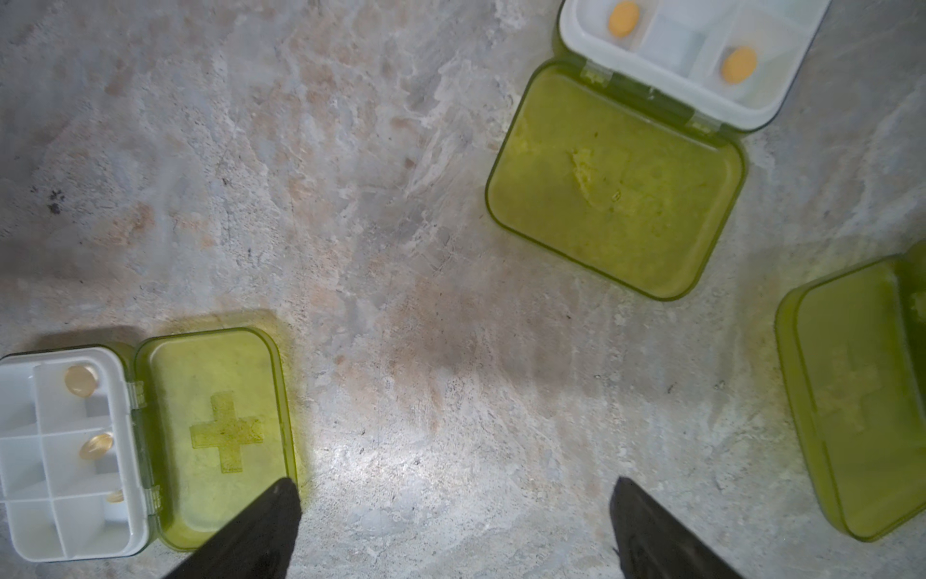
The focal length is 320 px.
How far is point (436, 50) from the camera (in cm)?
15.1
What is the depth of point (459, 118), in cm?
15.2
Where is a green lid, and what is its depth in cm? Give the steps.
Location: (612, 184)
Endpoints: (510, 128), (722, 227)
Span in pixels = √((722 - 510)² + (227 - 128)²) = 234 px
Physical span ≈ 10.6 cm
Depth = focal length × physical span / span in pixels = 320 × 10.6 / 234 = 14.5 cm
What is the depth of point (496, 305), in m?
0.156
